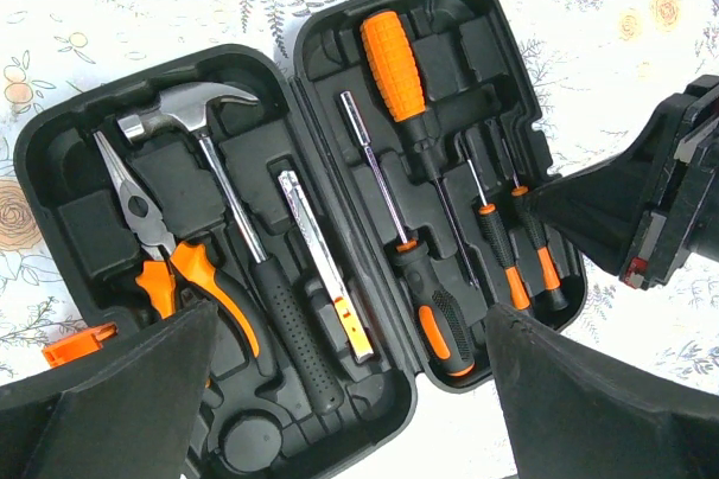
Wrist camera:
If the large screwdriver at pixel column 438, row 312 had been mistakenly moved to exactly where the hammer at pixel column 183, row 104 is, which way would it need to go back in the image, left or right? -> Right
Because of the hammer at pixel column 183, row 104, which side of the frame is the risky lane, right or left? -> Left
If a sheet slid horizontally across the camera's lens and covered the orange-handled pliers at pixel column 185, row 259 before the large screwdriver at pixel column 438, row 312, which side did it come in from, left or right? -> Left
